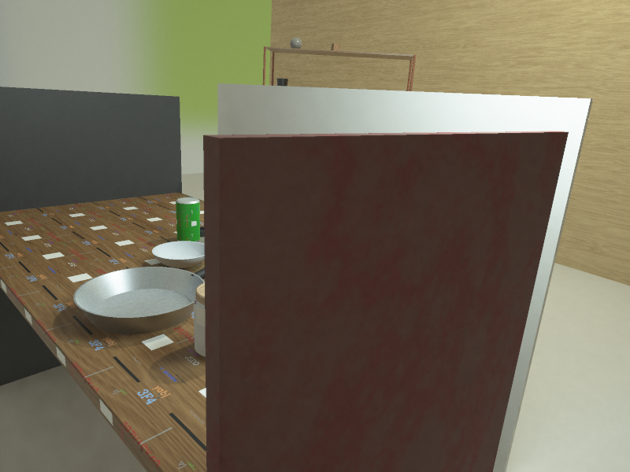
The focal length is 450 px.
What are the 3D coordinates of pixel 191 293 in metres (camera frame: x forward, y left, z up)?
(0.940, 0.259, -0.120)

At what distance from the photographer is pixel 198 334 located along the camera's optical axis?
72.9cm

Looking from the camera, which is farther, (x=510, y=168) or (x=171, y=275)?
(x=171, y=275)

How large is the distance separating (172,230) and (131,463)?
698 millimetres

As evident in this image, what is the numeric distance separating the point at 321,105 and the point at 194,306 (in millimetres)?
1032

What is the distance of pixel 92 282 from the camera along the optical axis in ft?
2.94

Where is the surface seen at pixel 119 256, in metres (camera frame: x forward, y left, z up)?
(1.153, 0.504, -0.054)

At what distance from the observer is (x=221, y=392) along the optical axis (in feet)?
1.21

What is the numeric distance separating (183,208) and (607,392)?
5.864 ft

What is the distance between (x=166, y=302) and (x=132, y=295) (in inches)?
3.21

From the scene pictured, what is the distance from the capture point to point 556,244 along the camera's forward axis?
1.10 meters

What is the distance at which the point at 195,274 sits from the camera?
95.6 centimetres

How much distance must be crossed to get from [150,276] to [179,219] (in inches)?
12.64

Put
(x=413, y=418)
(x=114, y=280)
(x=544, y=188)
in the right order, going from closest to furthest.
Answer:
(x=413, y=418) < (x=544, y=188) < (x=114, y=280)

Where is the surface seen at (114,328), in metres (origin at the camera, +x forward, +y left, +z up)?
(0.783, 0.351, -0.162)

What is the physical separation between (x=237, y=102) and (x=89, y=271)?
1.07m

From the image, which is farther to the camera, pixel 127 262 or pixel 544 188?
pixel 127 262

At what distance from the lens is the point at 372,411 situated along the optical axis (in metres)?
0.57

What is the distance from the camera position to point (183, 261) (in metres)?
1.06

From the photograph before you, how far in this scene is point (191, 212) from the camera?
49.71 inches

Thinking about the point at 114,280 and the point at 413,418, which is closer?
the point at 413,418

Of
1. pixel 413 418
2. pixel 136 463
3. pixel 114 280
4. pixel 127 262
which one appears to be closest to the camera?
pixel 413 418

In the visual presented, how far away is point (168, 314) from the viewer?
79.2 centimetres
